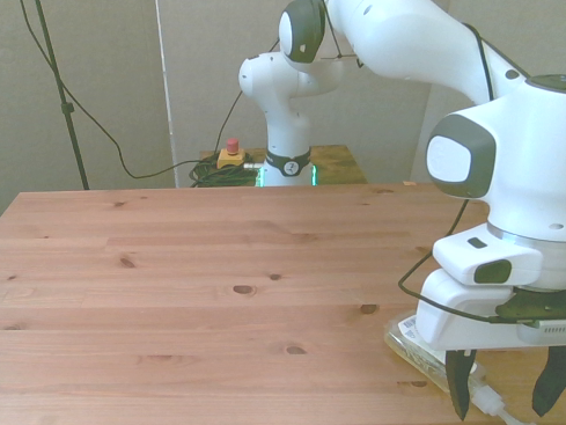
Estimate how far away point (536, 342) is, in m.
0.446
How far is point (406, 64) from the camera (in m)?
0.593
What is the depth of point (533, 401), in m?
0.502
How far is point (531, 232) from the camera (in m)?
0.395
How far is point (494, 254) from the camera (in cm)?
40.9
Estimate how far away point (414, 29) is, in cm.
56.5
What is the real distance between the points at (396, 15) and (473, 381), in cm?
43.5
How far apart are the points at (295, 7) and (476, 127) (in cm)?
39.9
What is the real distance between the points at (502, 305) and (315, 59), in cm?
49.4
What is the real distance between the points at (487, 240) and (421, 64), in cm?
27.1
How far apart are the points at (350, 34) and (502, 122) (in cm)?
29.4
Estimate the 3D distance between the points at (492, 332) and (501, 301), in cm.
3.3
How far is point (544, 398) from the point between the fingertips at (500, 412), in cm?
4.6
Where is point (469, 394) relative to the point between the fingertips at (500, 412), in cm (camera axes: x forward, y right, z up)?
-2.1, -4.6, 2.8
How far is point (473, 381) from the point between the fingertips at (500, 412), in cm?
6.7
